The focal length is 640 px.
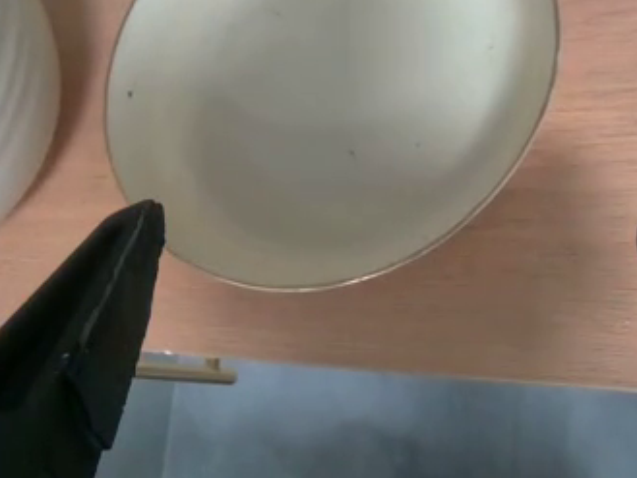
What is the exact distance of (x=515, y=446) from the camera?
2.796ft

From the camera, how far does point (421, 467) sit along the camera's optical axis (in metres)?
0.89

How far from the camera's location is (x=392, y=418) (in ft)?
3.00

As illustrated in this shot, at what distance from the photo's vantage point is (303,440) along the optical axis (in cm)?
95.7

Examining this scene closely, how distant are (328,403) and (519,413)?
279 millimetres

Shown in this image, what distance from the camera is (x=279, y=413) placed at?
0.97 metres

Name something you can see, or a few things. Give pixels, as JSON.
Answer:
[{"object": "shallow bowl", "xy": [324, 66]}]

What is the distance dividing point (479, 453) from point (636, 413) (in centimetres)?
21.5

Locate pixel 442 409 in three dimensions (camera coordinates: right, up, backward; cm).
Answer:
(17.8, -24.3, -89.4)

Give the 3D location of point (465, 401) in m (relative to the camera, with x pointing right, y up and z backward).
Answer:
(0.209, -0.230, -0.884)

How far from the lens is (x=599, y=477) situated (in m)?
0.81

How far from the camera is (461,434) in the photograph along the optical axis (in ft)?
2.88

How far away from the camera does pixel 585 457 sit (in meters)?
0.82
